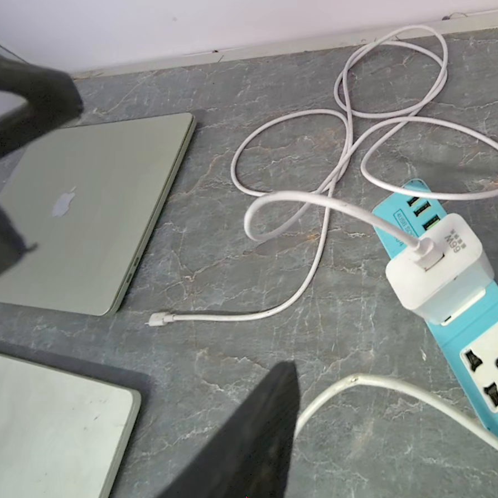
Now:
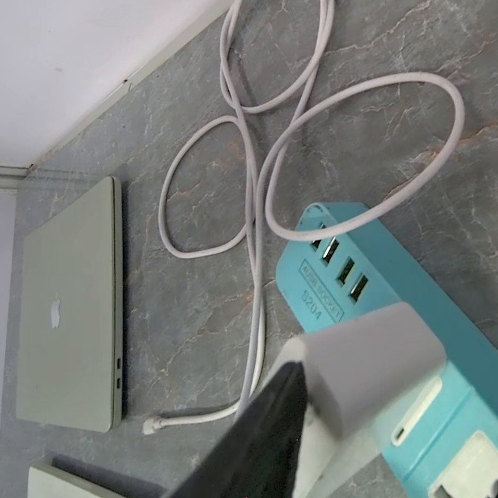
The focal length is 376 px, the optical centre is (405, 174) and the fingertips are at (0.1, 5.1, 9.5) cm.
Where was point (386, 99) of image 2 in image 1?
[467, 142]
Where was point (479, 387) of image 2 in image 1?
out of view
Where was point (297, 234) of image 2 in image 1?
[402, 189]
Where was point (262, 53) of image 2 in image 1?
[377, 83]
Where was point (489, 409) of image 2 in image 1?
out of view
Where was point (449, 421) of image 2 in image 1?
[484, 313]
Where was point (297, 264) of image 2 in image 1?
[393, 210]
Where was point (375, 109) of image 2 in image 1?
[457, 145]
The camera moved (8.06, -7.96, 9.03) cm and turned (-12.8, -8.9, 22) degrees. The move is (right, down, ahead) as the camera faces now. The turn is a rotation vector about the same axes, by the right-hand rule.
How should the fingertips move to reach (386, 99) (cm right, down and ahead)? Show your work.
Match in image 1: (467, 142)
Lens distortion: small
Corrected for the turn = (467, 142) rotated by (12.8, 8.9, -22) degrees = (498, 18)
Parallax in x = 498 − 386 = 112 px
Pixels from centre = 498 − 405 = 93 px
Depth = (focal length × move right − pixels from centre × move ahead) ÷ parallax = (376 × 8.06 − 93 × 9.03) ÷ 112 = (3030.56 − 839.79) ÷ 112 = 2190.77 ÷ 112 = 19.6 cm
Right of the camera ≈ -1.0 cm
Down from the camera ≈ -3.6 cm
From the fingertips = (right, down, depth) − fingertips = (-1.0, -3.6, 19.6) − (0.1, 5.1, 9.5) = (-1.1, -8.7, 10.1) cm
If I closed now, would that point be between the fingertips? no
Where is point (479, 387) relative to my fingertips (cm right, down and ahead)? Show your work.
Match in image 1: out of view, so can't triangulate
Depth by eye ≈ 12.6 cm
Right of the camera ≈ 2.5 cm
Down from the camera ≈ 6.7 cm
From the fingertips = (right, down, depth) − fingertips = (2.5, 6.7, 12.6) − (0.1, 5.1, 9.5) = (2.4, 1.6, 3.1) cm
If I closed now, would that point be between the fingertips? no
